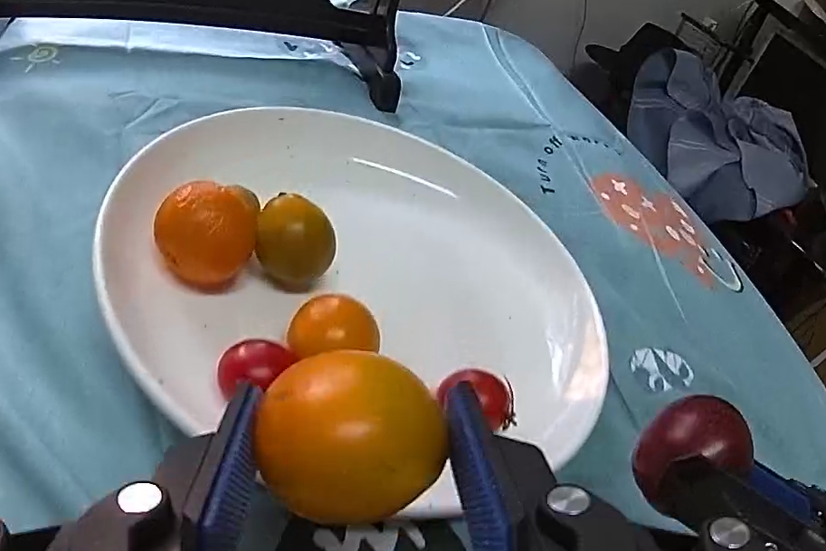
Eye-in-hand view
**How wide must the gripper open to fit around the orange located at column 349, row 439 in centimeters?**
3.7 cm

